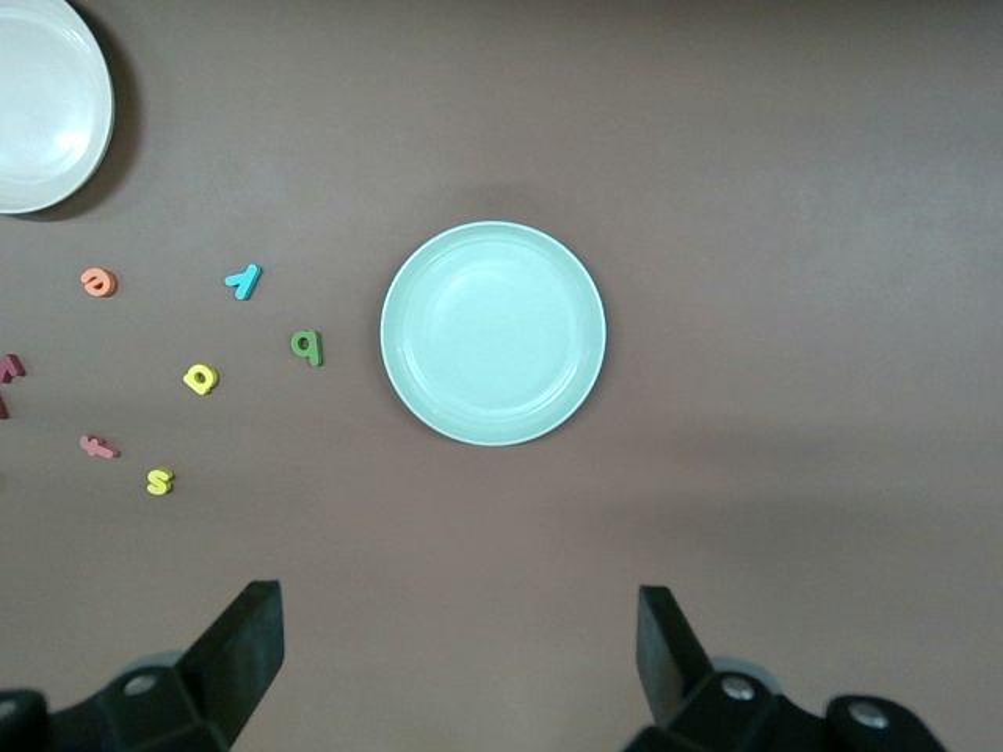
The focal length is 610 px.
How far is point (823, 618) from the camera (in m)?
0.595
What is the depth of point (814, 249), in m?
0.546
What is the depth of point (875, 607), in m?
0.593
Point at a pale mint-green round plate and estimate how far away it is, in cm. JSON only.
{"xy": [492, 328], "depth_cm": 55.7}
